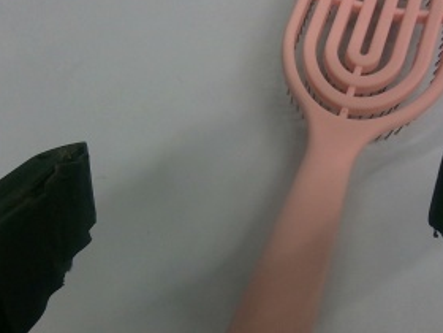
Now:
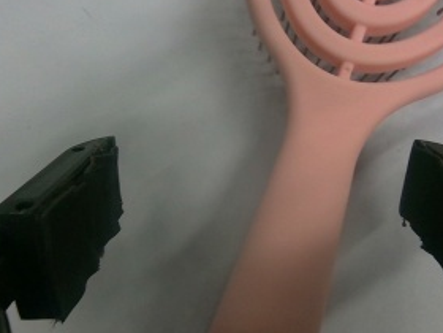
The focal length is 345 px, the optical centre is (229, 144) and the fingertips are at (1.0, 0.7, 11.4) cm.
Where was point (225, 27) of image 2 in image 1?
[269, 90]
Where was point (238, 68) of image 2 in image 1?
[276, 116]
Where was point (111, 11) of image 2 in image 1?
[195, 81]
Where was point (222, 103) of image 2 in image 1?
[265, 138]
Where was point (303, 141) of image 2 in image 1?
[314, 158]
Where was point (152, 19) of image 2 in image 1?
[221, 86]
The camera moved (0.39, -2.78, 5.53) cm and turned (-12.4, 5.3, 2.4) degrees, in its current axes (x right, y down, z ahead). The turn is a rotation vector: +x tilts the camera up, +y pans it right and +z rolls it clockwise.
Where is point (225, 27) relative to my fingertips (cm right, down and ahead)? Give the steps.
Match in image 1: (269, 90)
Lens distortion: small
With the camera's turn undone = (269, 90) rotated by (12.4, -5.3, -2.4) degrees = (234, 9)
Shift in y = 9 - 27 = -18 px
Pixels from centre = 9 - 144 = -135 px
Depth = (focal length · move down - pixels from centre · move ahead) / shift = (345 · (-2.78) - (-135) · 5.53) / (-18) = (-959.1 - (-746.55)) / (-18) = -212.55 / (-18) = 11.8 cm
Right of the camera = (x - centre x) · depth / focal length = (225 - 229) · 11.8 / 345 = -0.1 cm
Down from the camera = (y - centre y) · depth / focal length = (27 - 144) · 11.8 / 345 = -4.0 cm
Offset = (right, down, depth) - fingertips = (-0.1, -4.0, 11.8) - (1.0, 0.7, 11.4) = (-1.1, -4.7, 0.4) cm
Between the fingers? no
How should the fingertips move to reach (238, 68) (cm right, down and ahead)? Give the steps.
Match in image 1: (276, 116)
Lens distortion: small
With the camera's turn undone = (276, 116) rotated by (12.4, -5.3, -2.4) degrees = (242, 37)
Shift in y = 37 - 68 = -31 px
Pixels from centre = 37 - 144 = -107 px
Depth = (focal length · move down - pixels from centre · move ahead) / shift = (345 · (-2.78) - (-107) · 5.53) / (-31) = (-959.1 - (-591.71)) / (-31) = -367.39 / (-31) = 11.9 cm
Right of the camera = (x - centre x) · depth / focal length = (238 - 229) · 11.9 / 345 = 0.3 cm
Down from the camera = (y - centre y) · depth / focal length = (68 - 144) · 11.9 / 345 = -2.6 cm
Offset = (right, down, depth) - fingertips = (0.3, -2.6, 11.9) - (1.0, 0.7, 11.4) = (-0.7, -3.3, 0.5) cm
Between the fingers? no
